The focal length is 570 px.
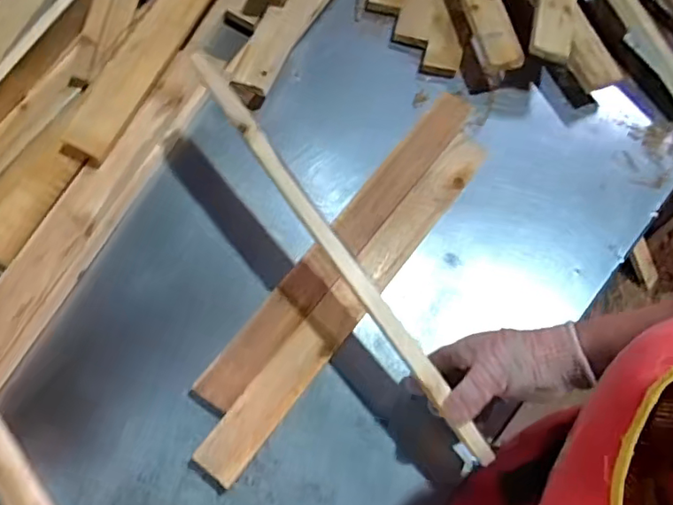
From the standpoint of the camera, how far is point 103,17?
0.746 m

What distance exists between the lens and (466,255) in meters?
0.706

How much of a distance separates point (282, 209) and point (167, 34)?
0.292m

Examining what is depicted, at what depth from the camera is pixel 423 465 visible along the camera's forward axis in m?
0.606

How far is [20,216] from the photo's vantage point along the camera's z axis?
640 mm

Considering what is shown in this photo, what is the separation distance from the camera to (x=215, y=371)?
0.612 m

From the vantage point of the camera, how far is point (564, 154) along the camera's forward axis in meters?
0.782

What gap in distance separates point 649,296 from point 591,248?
0.986 meters

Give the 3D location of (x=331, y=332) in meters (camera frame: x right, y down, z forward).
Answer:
(-0.005, 0.091, 0.644)

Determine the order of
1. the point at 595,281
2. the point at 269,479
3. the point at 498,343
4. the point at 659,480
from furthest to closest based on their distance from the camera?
the point at 595,281, the point at 269,479, the point at 498,343, the point at 659,480

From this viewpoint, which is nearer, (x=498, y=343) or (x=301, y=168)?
(x=498, y=343)

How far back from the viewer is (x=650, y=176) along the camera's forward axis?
2.576 feet

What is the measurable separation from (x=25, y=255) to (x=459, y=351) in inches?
18.67

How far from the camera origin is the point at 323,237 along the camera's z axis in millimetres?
570

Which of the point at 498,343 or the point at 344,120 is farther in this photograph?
the point at 344,120

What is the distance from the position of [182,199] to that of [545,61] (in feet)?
1.732

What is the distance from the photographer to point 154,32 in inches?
29.30

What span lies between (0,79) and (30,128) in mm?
67

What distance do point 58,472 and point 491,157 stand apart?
25.12 inches

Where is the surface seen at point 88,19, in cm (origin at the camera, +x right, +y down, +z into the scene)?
(-32.5, -30.6, 74.4)

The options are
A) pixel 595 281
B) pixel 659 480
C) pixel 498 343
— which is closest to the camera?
pixel 659 480

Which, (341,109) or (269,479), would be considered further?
(341,109)

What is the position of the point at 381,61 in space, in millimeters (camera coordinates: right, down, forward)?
(66, -283, 843)
